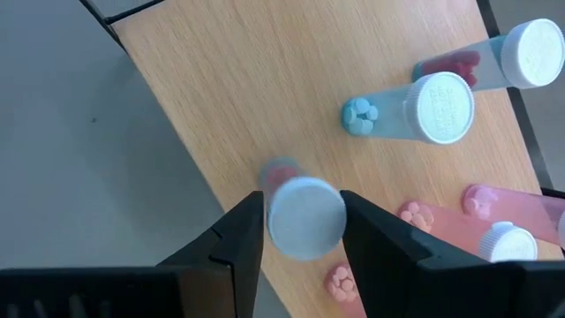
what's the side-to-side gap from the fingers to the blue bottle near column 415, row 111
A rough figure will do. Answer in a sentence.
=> The left/right displacement of the blue bottle near column 415, row 111 relative to the tool tip is 37 mm right.
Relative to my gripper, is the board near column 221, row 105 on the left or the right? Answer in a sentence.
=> With the gripper as reference, the board near column 221, row 105 sits to the left.
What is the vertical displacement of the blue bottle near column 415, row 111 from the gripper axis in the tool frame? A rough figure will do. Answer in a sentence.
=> In the wrist view, the vertical jog that puts the tool tip in line with the blue bottle near column 415, row 111 is 36 mm up.
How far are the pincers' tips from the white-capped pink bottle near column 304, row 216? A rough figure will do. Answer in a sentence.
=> Right now, the white-capped pink bottle near column 304, row 216 is 21 mm from the gripper tips.
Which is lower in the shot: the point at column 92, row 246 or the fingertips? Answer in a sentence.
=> In the shot, the point at column 92, row 246 appears lower than the fingertips.
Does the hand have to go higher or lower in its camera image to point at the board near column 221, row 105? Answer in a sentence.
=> For pointing at the board near column 221, row 105, the required shift in the wrist image is up.
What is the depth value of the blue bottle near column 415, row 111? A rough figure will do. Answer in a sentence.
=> Seen from the camera, the blue bottle near column 415, row 111 lies at a depth of 101 mm.
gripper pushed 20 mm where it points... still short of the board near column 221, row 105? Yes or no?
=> Yes.
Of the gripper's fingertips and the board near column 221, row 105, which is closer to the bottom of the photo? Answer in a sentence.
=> The gripper's fingertips are closer to the bottom edge than the board near column 221, row 105.
